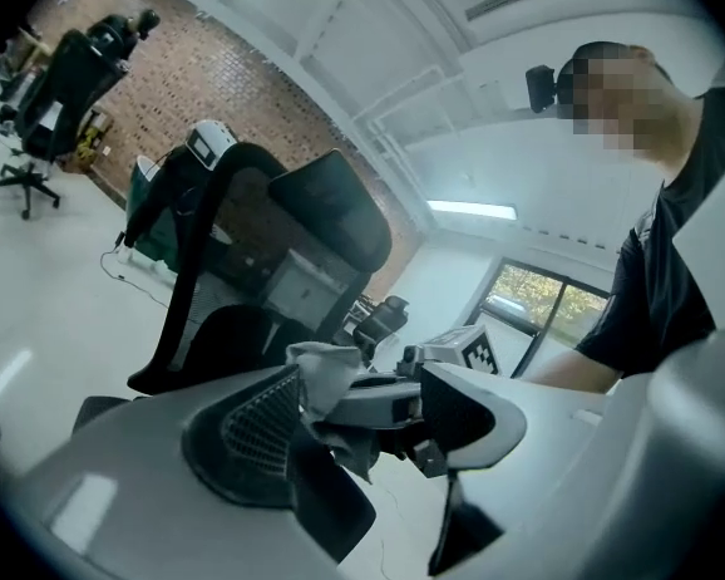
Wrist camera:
Determine whether the cloth or the surface at (261, 301) is closer to the camera. Reply in plain English.
That's the cloth.
From this vantage point, how far off is the surface at (348, 328)? A rough figure will do. Reply in plain English.
Estimated at 3.0 meters.
distance camera the surface at (279, 339)
A rough figure will do. Reply in plain English.
Around 0.4 meters.
